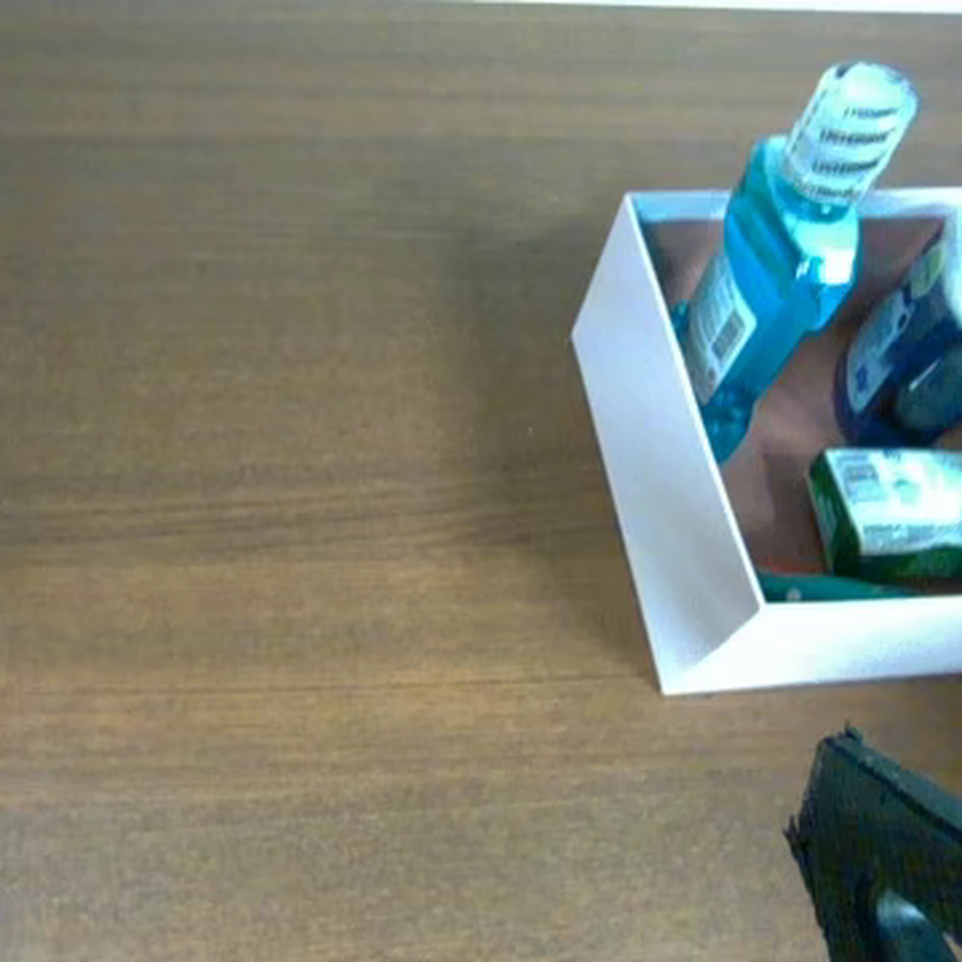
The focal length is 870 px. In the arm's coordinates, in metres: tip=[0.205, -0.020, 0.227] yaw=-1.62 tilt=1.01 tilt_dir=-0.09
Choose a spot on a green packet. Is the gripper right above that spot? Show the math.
Green packet: pixel (925, 511)
Going straight down, the gripper lands at: (342, 941)
Gap right in the image ≈ 0.244 m
Gap up in the image ≈ 0.163 m
Image right, in the arm's axes = (cos(yaw), sin(yaw)) = (cos(-1.62), sin(-1.62)) = (-0.049, -0.999)
Image up, in the arm's axes = (-sin(yaw), cos(yaw)) = (0.999, -0.049)
Move = gap right × image right + gap up × image up = 0.244 × (-0.049, -0.999) + 0.163 × (0.999, -0.049) = (0.151, -0.252) m
New position = tip + move = (0.205, -0.020) + (0.151, -0.252) = (0.356, -0.272) m
Distance to move = √(0.151² + (-0.252)²) = 0.294 m
Lined up (within 0.02 m)? 0.294 ≥ 0.02, so no
